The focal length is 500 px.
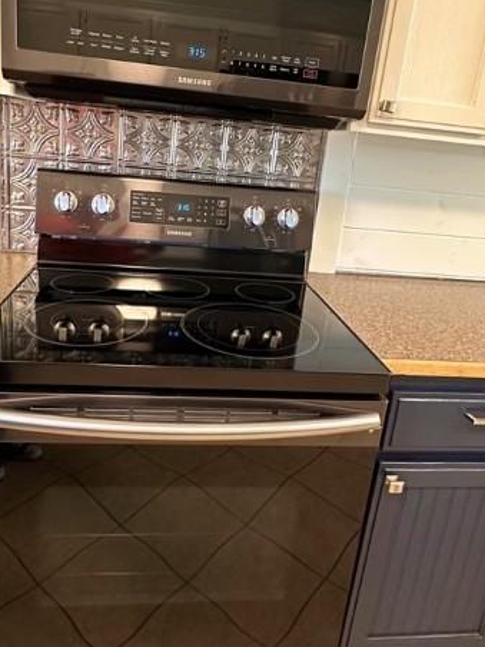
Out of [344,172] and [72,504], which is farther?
[344,172]

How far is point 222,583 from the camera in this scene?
111 centimetres

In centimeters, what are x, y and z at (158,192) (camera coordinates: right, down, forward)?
(-24, -37, 135)

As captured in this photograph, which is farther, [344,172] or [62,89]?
[344,172]

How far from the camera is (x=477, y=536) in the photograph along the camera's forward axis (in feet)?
4.32

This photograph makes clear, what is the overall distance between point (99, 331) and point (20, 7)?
0.70 meters

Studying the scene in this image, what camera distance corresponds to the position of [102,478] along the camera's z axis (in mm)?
973

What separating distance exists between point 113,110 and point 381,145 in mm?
826

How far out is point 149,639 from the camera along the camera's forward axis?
114 centimetres

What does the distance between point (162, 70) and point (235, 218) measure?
487mm

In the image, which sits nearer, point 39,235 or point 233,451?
point 233,451

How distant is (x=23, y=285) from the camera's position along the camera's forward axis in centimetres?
122

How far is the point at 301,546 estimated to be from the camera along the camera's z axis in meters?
1.11

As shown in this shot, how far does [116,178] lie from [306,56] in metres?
0.60

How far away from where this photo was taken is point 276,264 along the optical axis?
4.86 ft

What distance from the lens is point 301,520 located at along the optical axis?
109 centimetres

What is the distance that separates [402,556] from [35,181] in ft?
4.52

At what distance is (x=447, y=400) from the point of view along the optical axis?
1151mm

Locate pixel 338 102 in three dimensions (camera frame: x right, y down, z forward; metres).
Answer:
(0.22, -0.52, 1.12)

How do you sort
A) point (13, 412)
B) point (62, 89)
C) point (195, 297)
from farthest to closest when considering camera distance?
point (195, 297)
point (62, 89)
point (13, 412)

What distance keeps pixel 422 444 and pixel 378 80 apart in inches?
34.8

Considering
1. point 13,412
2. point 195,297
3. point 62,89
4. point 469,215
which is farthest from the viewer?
point 469,215

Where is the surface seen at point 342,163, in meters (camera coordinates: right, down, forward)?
(0.31, -0.50, 1.51)
